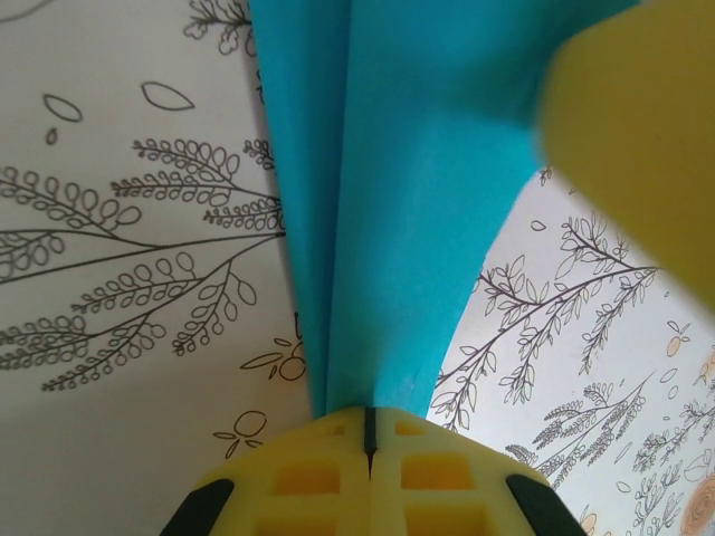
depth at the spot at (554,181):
0.108 m
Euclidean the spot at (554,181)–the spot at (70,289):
0.104 m
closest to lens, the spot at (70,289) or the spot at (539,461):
The spot at (70,289)
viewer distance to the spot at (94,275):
0.064 m
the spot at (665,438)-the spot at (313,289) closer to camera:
The spot at (313,289)
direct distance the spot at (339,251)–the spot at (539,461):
0.101 m
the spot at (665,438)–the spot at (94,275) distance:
0.211 m
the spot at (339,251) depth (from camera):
0.082 m
